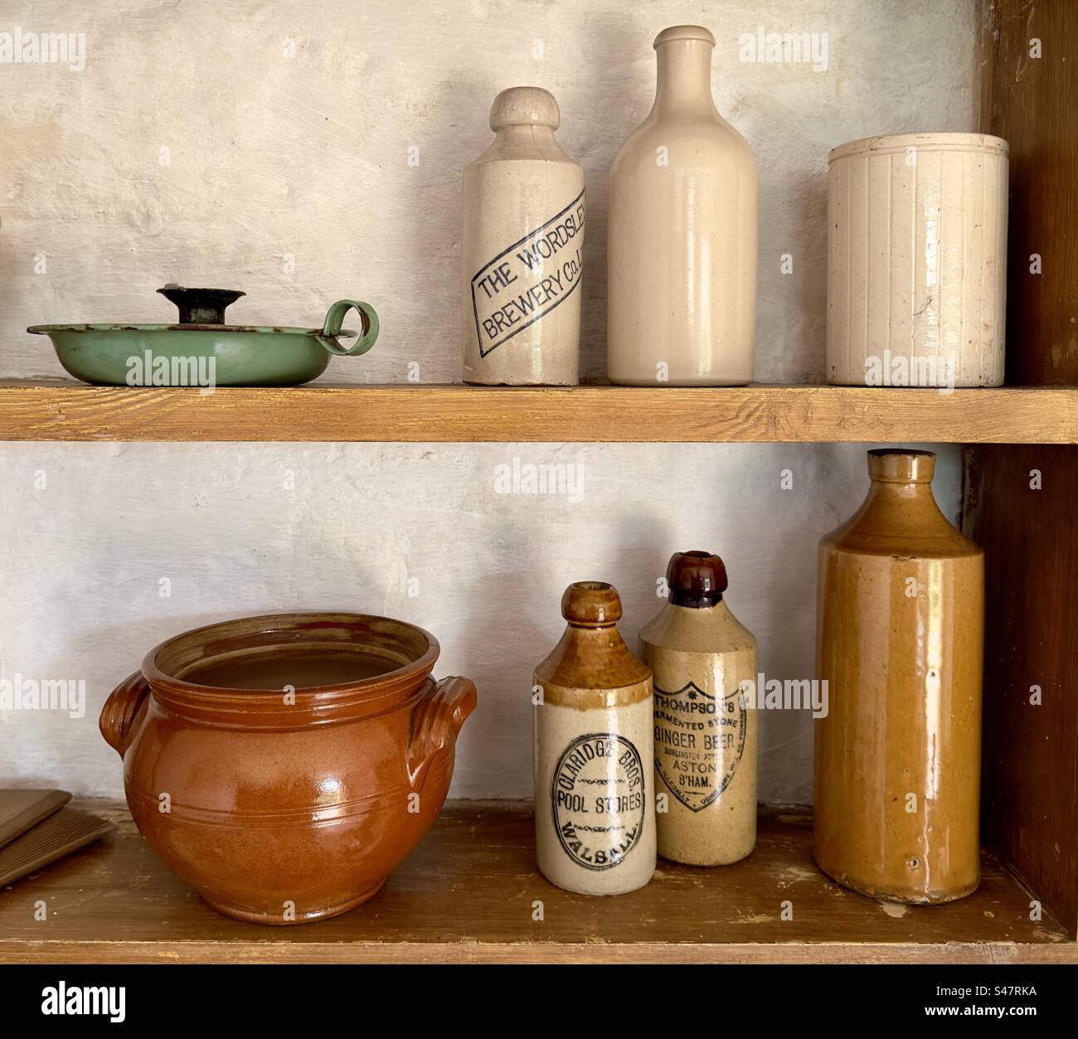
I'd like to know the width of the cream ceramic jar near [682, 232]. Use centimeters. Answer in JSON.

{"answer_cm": 8.6}

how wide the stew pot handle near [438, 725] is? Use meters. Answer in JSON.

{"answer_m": 0.028}

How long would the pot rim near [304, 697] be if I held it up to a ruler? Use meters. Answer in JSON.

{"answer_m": 0.162}

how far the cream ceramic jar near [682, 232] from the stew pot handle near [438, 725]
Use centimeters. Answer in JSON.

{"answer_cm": 32.3}

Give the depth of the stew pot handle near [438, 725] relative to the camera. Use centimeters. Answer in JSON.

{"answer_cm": 88.8}

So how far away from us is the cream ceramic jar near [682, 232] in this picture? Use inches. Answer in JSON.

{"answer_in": 34.5}

